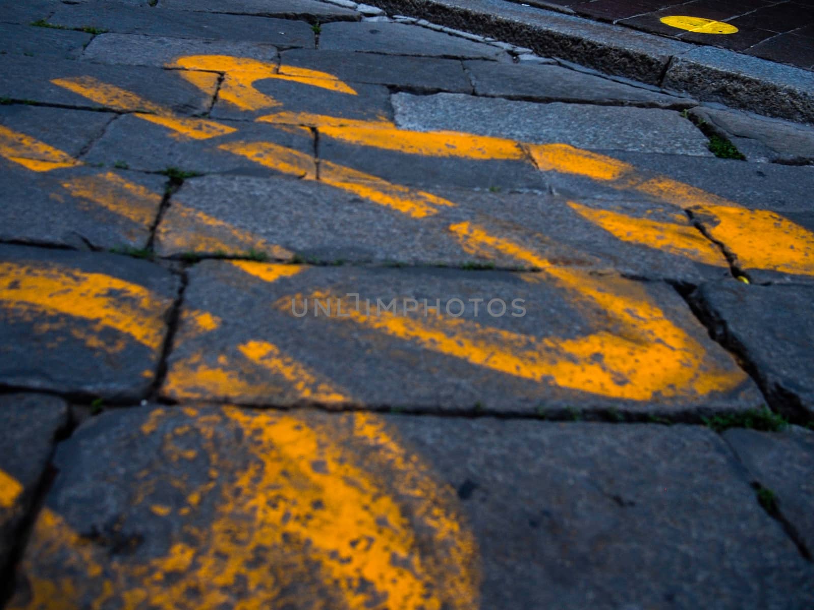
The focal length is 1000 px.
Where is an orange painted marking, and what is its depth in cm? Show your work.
Location: (142, 108)
Endpoints: (55, 78), (232, 132)
Span in pixels = sqrt((232 - 55)^2 + (132 - 78)^2) = 185 px
True span ≈ 29.5 cm
Depth = focal length * true span / span in pixels = 1000 * 29.5 / 185 = 159.5 cm
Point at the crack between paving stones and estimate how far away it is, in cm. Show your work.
Location: (169, 338)
Endpoints: (153, 400), (187, 267)
Span in pixels = sqrt((187 - 153)^2 + (400 - 267)^2) = 137 px
True span ≈ 14.7 cm
Depth = focal length * true span / span in pixels = 1000 * 14.7 / 137 = 107.3 cm
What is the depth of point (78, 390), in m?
0.992
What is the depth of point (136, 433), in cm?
95.7
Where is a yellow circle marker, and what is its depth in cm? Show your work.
Location: (699, 24)
Endpoints: (659, 20), (736, 30)
Span in pixels = sqrt((736 - 659)^2 + (30 - 20)^2) = 78 px
True span ≈ 18.1 cm
Depth = focal length * true span / span in pixels = 1000 * 18.1 / 78 = 232.1 cm
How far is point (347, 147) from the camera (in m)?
1.544
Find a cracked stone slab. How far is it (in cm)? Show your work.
Location: (446, 341)
Endpoints: (181, 329), (747, 377)
Span in pixels = sqrt((747 - 181)^2 + (377 - 329)^2) = 568 px
True span ≈ 62.9 cm
Depth = focal length * true span / span in pixels = 1000 * 62.9 / 568 = 110.7 cm
